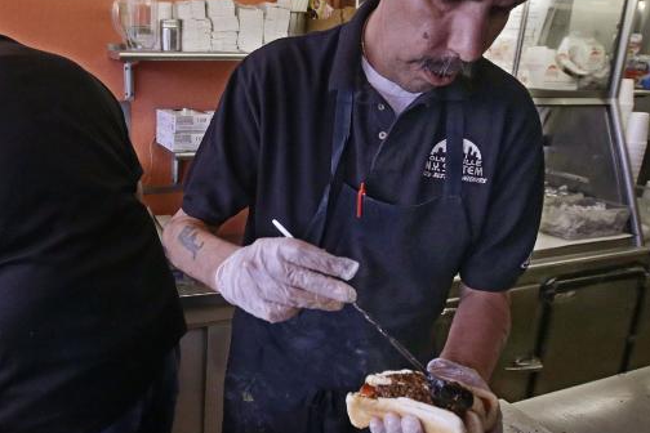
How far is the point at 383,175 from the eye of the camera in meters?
1.63

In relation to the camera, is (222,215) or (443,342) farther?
(443,342)

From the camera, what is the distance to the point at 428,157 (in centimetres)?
164

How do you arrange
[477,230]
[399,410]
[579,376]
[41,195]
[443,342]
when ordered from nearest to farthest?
[399,410] → [41,195] → [477,230] → [443,342] → [579,376]

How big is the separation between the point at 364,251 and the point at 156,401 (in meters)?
0.90

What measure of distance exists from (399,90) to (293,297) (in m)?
0.70

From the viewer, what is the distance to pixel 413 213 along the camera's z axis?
1.63 meters

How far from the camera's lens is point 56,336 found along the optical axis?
58.8 inches

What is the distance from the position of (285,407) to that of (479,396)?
0.68 m

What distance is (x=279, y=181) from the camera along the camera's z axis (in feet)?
5.27

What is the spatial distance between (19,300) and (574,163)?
363 centimetres

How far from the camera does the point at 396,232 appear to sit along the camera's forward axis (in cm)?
163

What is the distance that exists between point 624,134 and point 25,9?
362cm

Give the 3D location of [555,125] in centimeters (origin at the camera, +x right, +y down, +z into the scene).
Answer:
(149, -61, 407)

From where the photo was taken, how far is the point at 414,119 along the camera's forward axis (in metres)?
1.62

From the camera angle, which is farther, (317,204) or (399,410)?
(317,204)

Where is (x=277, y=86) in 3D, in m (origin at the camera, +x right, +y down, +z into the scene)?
(-0.14, -0.37, 1.59)

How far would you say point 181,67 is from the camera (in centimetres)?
319

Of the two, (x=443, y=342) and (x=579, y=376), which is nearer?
(x=443, y=342)

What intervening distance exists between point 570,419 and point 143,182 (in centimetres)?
249

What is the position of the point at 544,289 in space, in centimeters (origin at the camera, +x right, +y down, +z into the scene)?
(114, 39, 327)

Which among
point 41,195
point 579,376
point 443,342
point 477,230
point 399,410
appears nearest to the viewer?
point 399,410

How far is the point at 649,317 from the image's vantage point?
385 cm
